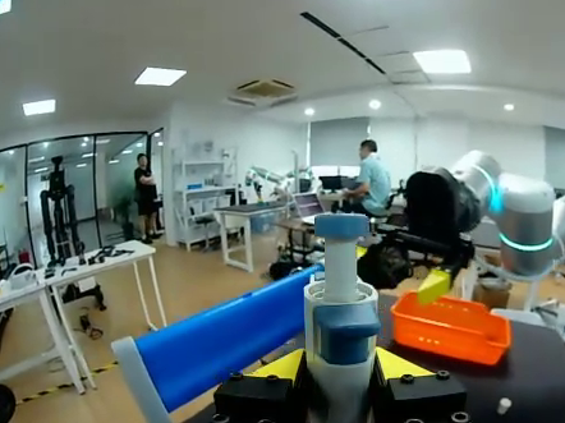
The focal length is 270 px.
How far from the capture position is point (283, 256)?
9.904 feet

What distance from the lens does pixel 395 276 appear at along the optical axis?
1.645 metres

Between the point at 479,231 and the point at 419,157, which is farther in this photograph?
the point at 419,157

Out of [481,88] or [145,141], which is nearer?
[481,88]

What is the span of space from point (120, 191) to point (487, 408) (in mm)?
6127

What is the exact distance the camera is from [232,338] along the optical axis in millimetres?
244

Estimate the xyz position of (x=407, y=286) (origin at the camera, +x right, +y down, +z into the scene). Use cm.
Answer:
(132.8, 80.1, 261.0)

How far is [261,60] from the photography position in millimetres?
3018

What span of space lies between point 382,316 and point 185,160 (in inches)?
177.74

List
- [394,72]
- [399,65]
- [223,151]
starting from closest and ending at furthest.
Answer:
[399,65], [394,72], [223,151]

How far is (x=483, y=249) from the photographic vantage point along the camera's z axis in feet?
4.533

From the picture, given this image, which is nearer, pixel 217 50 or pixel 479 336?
pixel 479 336

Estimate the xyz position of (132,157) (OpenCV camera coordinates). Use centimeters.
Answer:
(-328.7, -123.7, 516.5)

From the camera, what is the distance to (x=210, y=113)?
4.868m

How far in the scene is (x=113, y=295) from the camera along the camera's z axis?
2591 millimetres

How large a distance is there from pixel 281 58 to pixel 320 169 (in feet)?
12.388

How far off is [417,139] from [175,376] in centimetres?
573.4

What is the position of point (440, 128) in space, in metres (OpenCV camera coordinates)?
(2.892, -1.701, 4.380)

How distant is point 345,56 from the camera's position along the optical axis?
9.272 ft

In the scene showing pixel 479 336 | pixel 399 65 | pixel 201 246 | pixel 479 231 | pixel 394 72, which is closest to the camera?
pixel 479 336

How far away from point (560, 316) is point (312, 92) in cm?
460.5

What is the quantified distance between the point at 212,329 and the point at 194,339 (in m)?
0.022

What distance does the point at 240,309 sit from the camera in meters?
0.262
